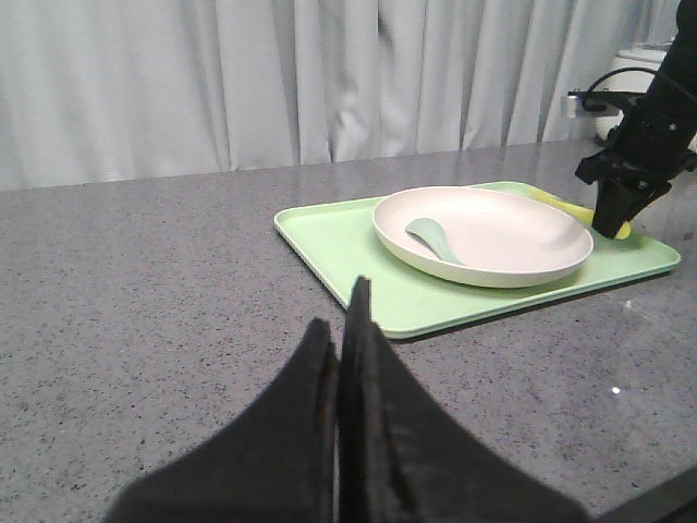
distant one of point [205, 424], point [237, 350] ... Point [237, 350]
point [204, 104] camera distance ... 29.2 inches
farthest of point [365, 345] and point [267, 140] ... Point [267, 140]
